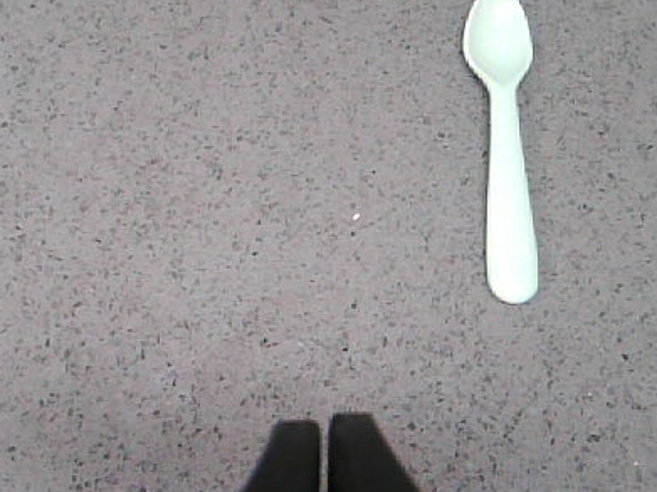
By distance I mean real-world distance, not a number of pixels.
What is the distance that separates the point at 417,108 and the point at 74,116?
0.510 ft

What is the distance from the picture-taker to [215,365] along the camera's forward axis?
1.084ft

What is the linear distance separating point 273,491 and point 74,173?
11.48 inches

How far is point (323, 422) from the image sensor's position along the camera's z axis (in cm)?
32.4

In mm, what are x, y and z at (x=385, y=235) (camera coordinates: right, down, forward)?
(25, -4, 360)

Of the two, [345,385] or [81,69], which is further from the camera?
[81,69]

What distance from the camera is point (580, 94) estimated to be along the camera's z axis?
0.40m

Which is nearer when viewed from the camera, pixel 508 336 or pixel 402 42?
pixel 508 336

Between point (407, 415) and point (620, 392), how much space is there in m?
0.09

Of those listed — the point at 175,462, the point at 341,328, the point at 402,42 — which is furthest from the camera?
the point at 402,42

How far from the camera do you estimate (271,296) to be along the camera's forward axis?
0.34 m

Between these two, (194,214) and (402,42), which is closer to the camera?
(194,214)

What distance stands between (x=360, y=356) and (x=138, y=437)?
0.09 meters

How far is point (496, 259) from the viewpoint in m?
0.35

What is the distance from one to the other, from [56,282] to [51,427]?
59 millimetres

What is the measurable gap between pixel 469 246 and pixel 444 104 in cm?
7.2

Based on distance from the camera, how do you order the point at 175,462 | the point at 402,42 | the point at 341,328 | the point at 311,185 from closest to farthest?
the point at 175,462 < the point at 341,328 < the point at 311,185 < the point at 402,42

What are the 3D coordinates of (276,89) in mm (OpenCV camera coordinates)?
(-24, -72, 386)

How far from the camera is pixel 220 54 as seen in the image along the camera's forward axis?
392 mm

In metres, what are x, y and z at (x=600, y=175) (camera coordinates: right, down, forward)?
(0.124, -0.032, 0.382)

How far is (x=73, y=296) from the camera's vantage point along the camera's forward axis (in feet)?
1.11

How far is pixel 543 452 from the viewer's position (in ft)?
1.07

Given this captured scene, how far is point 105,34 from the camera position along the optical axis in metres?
0.39
